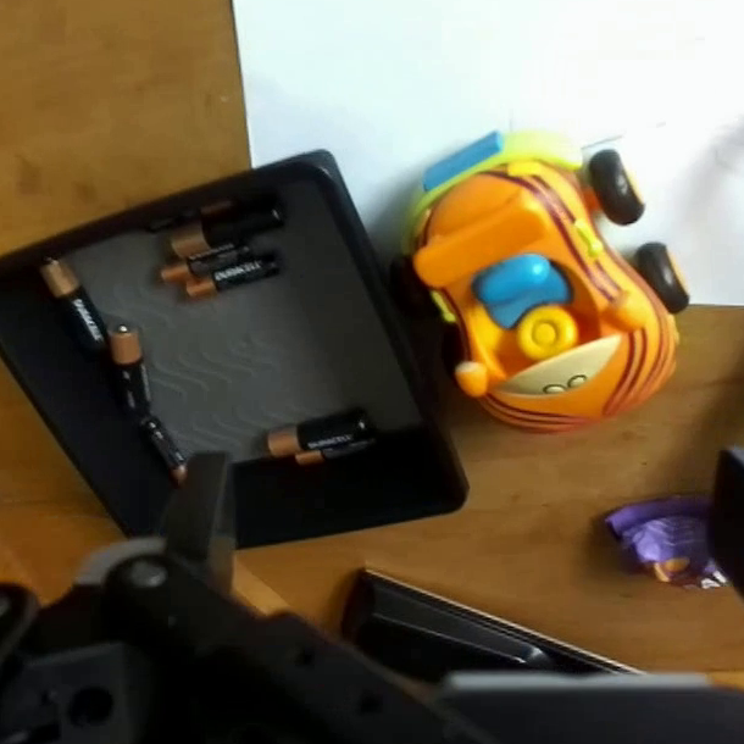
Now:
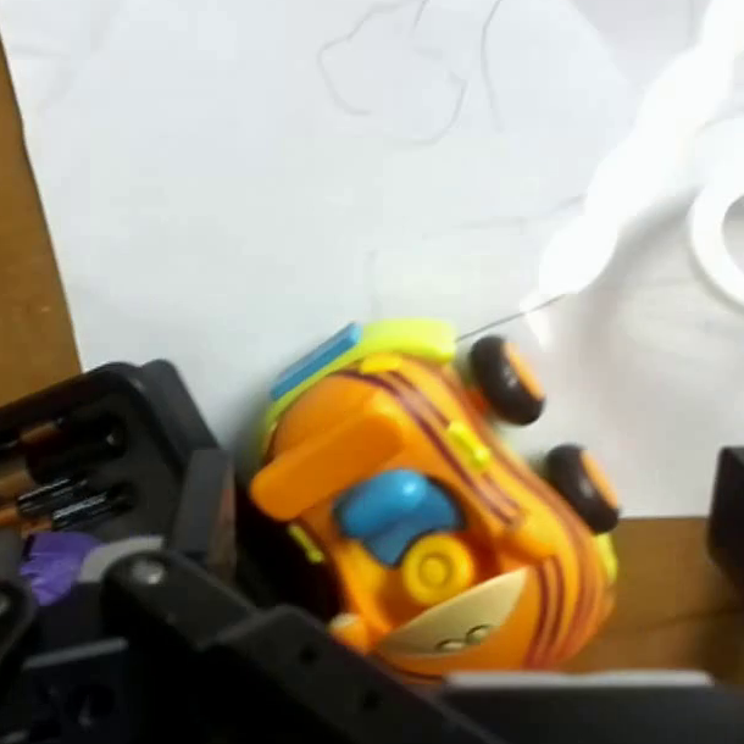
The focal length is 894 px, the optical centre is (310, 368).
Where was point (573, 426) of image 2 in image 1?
[658, 224]
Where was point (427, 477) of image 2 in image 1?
[551, 261]
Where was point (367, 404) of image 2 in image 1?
[516, 201]
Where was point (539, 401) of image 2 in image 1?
[642, 207]
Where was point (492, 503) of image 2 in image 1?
[600, 284]
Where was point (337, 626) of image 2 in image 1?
[461, 373]
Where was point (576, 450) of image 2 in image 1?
[661, 247]
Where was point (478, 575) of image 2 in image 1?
[580, 338]
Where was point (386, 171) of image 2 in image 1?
[542, 0]
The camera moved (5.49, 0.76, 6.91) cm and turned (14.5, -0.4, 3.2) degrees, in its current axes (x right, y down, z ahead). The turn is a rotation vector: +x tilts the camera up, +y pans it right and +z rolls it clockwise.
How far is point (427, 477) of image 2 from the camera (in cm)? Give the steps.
In image 1: (551, 261)
Lens distortion: small
With the camera's turn undone = (551, 261) rotated by (-14.5, 0.4, -3.2) degrees = (558, 475)
Parallax in x = 558 − 427 = 131 px
Pixels from centre = 558 − 310 = 248 px
Depth = (focal length × move right − pixels from centre × move ahead) / parallax = (894 × 5.49 − 248 × 6.91) / 131 = (4908.06 − 1713.68) / 131 = 3194.38 / 131 = 24.4 cm
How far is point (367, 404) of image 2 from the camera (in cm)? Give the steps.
In image 1: (516, 201)
Lens distortion: small
With the camera's turn undone = (516, 201) rotated by (-14.5, 0.4, -3.2) degrees = (516, 418)
Parallax in x = 516 − 367 = 149 px
Pixels from centre = 516 − 310 = 206 px
Depth = (focal length × move right − pixels from centre × move ahead) / parallax = (894 × 5.49 − 206 × 6.91) / 149 = (4908.06 − 1423.46) / 149 = 3484.6 / 149 = 23.4 cm
